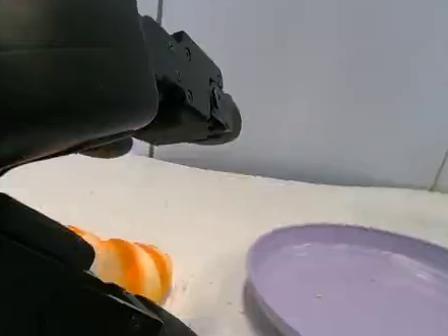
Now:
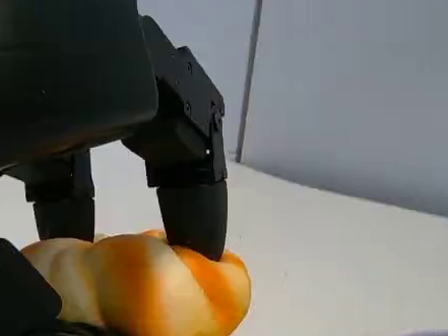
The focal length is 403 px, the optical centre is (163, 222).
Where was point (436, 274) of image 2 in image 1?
[300, 209]
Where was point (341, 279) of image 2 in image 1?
[242, 217]
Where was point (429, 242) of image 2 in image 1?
[293, 194]
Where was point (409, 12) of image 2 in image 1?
[259, 40]
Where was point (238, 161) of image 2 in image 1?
[151, 155]
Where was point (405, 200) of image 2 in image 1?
[275, 171]
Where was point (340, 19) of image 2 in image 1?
[216, 45]
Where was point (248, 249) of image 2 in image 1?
[176, 207]
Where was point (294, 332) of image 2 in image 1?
[219, 246]
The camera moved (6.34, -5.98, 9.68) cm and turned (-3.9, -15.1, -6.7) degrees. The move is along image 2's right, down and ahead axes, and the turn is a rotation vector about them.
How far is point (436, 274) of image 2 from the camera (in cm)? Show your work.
Same point in image 1: (300, 209)
Lens distortion: small
Corrected for the turn = (300, 209) rotated by (3.9, 15.1, 6.7) degrees = (437, 203)
Disparity in y = 203 - 274 = -71 px
Pixels from centre = 203 - 222 = -19 px
Depth = (focal length * move down - pixels from centre * move ahead) / disparity = (403 * (-5.98) - (-19) * 9.68) / (-71) = (-2409.94 - (-183.92)) / (-71) = -2226.02 / (-71) = 31.4 cm
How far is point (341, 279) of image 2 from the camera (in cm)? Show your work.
Same point in image 1: (242, 217)
Lens distortion: small
Corrected for the turn = (242, 217) rotated by (3.9, 15.1, 6.7) degrees = (363, 204)
Disparity in y = 204 - 279 = -75 px
Pixels from centre = 204 - 222 = -18 px
Depth = (focal length * move down - pixels from centre * move ahead) / disparity = (403 * (-5.98) - (-18) * 9.68) / (-75) = (-2409.94 - (-174.24)) / (-75) = -2235.7 / (-75) = 29.8 cm
